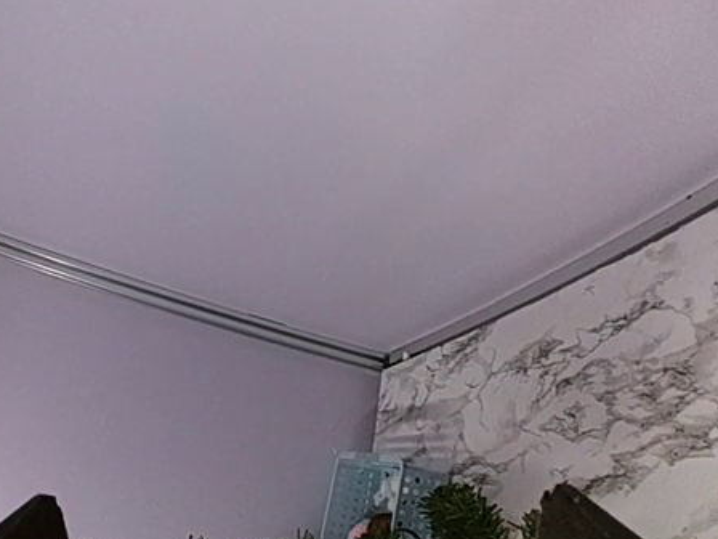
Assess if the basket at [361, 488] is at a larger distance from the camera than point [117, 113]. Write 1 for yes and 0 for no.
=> 1
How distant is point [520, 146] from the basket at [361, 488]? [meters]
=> 0.600 m.
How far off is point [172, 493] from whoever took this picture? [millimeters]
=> 794 mm.
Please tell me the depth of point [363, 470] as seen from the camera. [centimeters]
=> 85.1 cm.
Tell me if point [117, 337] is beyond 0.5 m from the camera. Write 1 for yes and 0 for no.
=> 1
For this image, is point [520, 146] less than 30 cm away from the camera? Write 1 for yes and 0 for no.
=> 0
